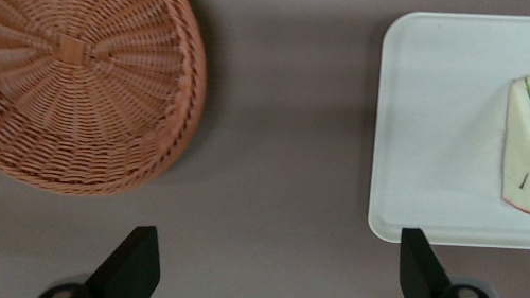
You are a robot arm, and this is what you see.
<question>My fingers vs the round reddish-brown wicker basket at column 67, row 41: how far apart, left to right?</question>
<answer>23.7 cm to the left</answer>
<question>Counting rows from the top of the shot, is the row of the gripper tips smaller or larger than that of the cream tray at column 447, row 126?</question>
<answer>Larger</answer>
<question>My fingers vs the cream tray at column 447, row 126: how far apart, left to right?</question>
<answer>15.7 cm to the right</answer>
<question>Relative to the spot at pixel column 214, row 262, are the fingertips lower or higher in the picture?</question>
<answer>Higher</answer>
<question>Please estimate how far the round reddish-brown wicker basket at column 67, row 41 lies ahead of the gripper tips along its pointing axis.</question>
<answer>Approximately 26.8 cm</answer>
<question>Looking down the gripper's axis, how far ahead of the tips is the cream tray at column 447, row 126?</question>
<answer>Approximately 27.4 cm</answer>
